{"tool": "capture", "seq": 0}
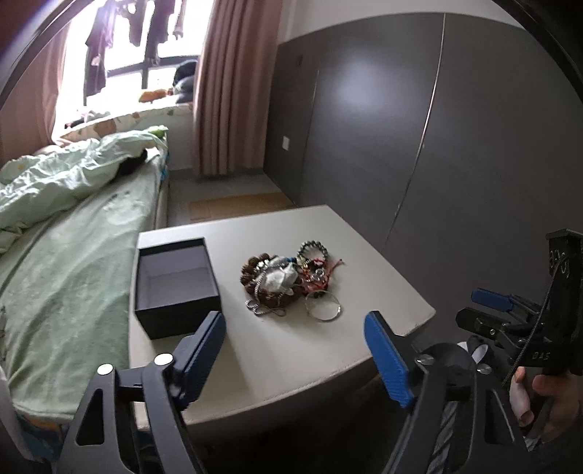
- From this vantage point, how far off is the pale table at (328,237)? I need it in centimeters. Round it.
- Depth: 43 cm.
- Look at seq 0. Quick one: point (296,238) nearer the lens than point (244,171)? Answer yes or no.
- Yes.
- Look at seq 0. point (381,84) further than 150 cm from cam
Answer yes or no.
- No.
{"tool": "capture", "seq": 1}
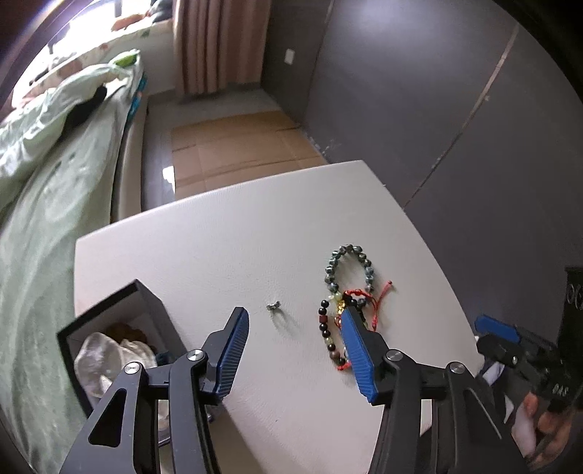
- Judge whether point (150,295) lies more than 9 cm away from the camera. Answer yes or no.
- Yes.
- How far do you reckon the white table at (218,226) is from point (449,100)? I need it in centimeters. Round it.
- Looks like 61 cm.
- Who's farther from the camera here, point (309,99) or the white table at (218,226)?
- point (309,99)
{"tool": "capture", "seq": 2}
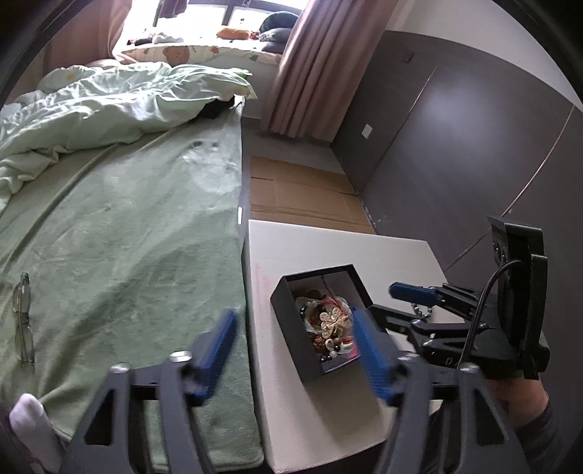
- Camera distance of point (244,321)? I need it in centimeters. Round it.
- Point (244,321) sits about 26 cm away.
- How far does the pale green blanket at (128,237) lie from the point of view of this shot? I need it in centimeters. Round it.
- Looks like 26 cm.
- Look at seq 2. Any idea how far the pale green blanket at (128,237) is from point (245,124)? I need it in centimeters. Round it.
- Roughly 155 cm in a straight line.
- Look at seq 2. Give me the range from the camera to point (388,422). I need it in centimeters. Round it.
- That's 21 cm.
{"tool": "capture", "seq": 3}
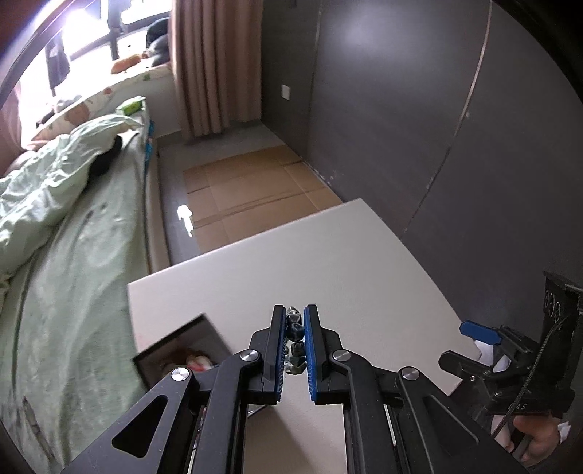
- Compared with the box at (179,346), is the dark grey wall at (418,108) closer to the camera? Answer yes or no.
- No.
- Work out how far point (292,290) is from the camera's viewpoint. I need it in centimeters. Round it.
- It's roughly 29 cm from the lens.
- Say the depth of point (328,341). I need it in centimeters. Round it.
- Point (328,341) sits about 9 cm away.
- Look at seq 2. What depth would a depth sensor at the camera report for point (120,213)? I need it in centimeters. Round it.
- Estimated at 27 cm.
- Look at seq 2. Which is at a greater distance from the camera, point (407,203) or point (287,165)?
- Point (287,165).
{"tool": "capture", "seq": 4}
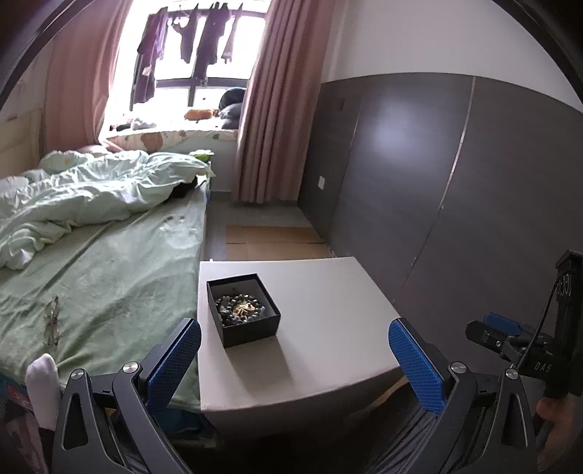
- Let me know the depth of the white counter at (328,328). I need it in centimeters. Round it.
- I'd estimate 42 cm.
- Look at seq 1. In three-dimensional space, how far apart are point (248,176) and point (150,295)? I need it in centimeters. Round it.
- My estimate is 79 cm.
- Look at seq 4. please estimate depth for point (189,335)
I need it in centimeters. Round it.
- Roughly 10 cm.
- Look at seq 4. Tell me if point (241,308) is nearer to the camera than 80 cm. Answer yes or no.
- Yes.
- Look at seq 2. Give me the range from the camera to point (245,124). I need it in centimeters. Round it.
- Around 147 cm.
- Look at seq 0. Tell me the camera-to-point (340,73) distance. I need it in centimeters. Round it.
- Looks like 78 cm.
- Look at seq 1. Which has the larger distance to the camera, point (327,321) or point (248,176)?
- Point (248,176), I'd say.
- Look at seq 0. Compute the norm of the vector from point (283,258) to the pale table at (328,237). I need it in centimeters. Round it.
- About 14 cm.
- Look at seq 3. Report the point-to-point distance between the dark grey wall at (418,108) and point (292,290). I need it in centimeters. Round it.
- It comes to 63 cm.
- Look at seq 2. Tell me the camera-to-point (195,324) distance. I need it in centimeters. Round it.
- It's 23 cm away.
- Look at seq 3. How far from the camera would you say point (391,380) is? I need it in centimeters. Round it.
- It's about 6 cm away.
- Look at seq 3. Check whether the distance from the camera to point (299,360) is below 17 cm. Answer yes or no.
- Yes.
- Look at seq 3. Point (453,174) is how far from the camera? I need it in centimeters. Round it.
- 48 cm or so.
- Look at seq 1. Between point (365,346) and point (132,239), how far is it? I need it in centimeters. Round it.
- About 25 cm.
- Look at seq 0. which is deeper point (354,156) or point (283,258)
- Point (354,156) is the farther one.
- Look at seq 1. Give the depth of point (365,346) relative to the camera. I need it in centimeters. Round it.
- It's roughly 8 cm from the lens.
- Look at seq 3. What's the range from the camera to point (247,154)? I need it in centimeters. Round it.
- That's 125 cm.
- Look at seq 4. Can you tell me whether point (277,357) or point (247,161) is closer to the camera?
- That's point (277,357).
